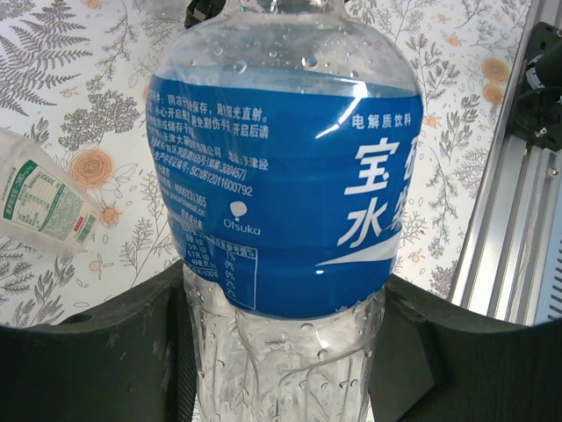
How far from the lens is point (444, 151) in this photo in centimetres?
40.1

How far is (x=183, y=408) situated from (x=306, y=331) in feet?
0.178

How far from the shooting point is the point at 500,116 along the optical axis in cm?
43.0

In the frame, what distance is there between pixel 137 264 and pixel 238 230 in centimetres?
28.1

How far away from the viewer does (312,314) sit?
0.074 m

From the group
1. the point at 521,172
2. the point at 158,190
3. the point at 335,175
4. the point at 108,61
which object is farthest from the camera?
the point at 521,172

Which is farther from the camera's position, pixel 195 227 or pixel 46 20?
pixel 46 20

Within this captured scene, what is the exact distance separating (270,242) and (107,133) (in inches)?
13.64

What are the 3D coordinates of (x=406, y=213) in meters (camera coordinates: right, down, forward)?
(0.139, 0.002, 0.370)

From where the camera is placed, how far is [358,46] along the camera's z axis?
6.8 centimetres

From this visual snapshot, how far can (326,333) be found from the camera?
81mm

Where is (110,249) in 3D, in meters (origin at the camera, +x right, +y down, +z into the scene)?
(-0.156, 0.035, 0.318)

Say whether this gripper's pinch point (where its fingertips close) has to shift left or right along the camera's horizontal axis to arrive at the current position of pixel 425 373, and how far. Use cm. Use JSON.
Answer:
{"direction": "right", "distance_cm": 2.8}

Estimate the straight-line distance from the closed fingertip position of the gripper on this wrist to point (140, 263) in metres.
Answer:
0.214

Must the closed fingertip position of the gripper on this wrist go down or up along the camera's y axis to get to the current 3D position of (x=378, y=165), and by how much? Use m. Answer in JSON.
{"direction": "up", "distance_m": 0.027}

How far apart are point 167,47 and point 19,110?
0.167 metres

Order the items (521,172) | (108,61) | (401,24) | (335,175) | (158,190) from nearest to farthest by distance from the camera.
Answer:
1. (335,175)
2. (158,190)
3. (108,61)
4. (521,172)
5. (401,24)

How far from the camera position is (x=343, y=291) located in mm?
73

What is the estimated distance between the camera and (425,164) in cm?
39.2

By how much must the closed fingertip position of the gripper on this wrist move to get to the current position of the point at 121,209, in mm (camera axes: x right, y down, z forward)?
(-152, -21, 181)

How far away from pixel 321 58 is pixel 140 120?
1.123ft

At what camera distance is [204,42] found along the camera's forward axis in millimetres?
70

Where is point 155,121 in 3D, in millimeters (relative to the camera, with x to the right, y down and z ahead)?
(-26, -19, 73)

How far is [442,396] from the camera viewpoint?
0.208 feet

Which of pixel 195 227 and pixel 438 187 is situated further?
pixel 438 187

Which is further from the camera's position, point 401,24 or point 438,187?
point 401,24

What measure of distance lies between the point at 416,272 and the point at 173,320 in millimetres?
309
